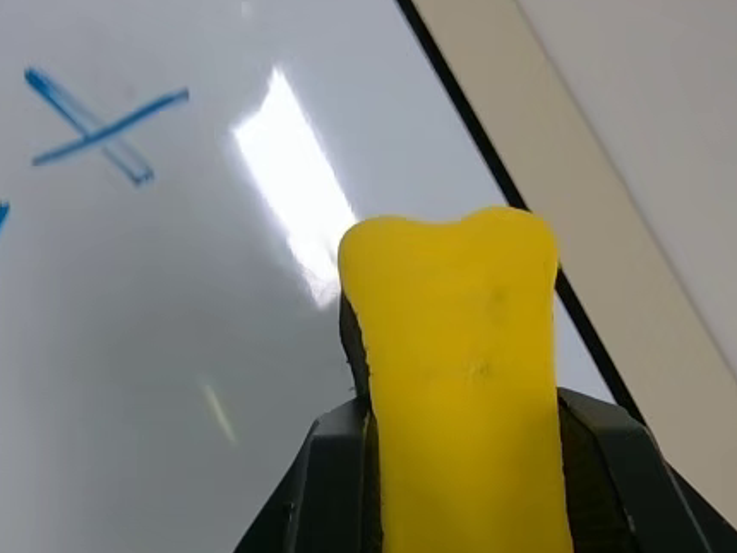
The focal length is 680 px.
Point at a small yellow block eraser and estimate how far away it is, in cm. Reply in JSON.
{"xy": [453, 298], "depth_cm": 9.1}
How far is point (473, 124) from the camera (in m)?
0.19
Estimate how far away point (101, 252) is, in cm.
16.5
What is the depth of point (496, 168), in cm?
17.8
